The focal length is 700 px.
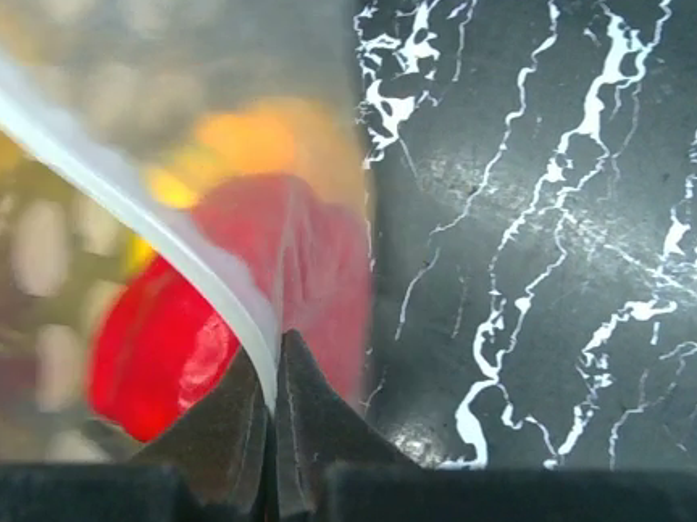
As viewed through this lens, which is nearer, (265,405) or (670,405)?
(265,405)

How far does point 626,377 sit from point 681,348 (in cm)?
2.9

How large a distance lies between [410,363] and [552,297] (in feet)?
0.26

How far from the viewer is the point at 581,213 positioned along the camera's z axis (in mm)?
367

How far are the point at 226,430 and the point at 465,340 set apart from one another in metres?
0.29

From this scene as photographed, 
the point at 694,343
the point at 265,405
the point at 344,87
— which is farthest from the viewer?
the point at 344,87

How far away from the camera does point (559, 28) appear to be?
0.37 m

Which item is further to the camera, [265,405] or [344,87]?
[344,87]

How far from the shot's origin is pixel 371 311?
1.254 feet

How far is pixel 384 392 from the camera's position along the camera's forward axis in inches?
14.94

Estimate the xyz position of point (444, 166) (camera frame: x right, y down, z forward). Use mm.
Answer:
(50, -50, 379)

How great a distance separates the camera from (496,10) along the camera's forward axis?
377 millimetres

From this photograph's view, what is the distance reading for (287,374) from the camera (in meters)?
0.12

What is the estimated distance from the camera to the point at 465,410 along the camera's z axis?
1.221 ft

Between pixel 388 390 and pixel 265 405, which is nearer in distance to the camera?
pixel 265 405

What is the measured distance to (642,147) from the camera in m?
0.36

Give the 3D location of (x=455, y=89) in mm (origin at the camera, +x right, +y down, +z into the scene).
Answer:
(56, -92, 379)

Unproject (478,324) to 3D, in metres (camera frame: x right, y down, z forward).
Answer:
(0.067, 0.033, 0.373)

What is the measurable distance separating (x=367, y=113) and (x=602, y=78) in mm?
121

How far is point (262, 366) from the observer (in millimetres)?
122

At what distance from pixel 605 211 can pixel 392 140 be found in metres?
0.11

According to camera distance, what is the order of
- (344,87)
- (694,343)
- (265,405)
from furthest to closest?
(344,87), (694,343), (265,405)

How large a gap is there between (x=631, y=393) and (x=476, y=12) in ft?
0.69
